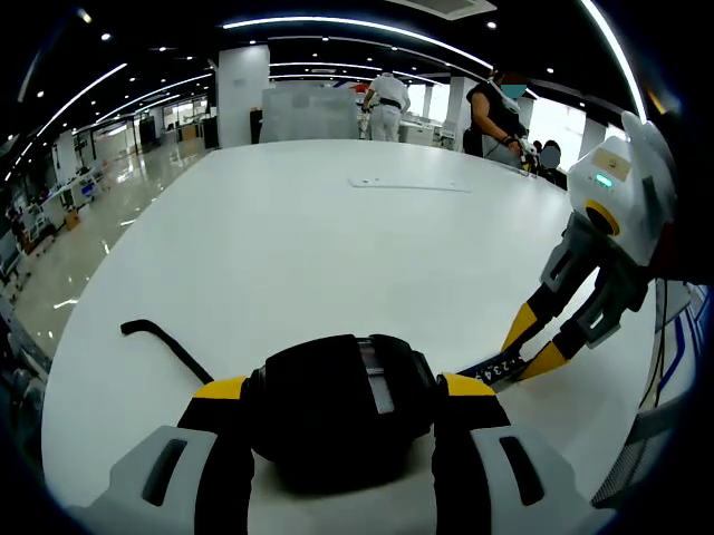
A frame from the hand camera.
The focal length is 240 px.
The black tape measure case at <340, 407> from the point at <318, 97>, distance?
1196 millimetres.
Please tell me the depth of the black tape measure case at <340, 407> as seen from the camera.
65 millimetres.
Please tell me the depth of the point at <174, 309> as seen from the camera.
185 millimetres.
closer one? the table at <336, 223> / the point at <330, 105>
The table at <336, 223>.
distance from camera to the point at <449, 349>?
181 millimetres.
what is distance of the point at <541, 181> to the camera
1108 millimetres.
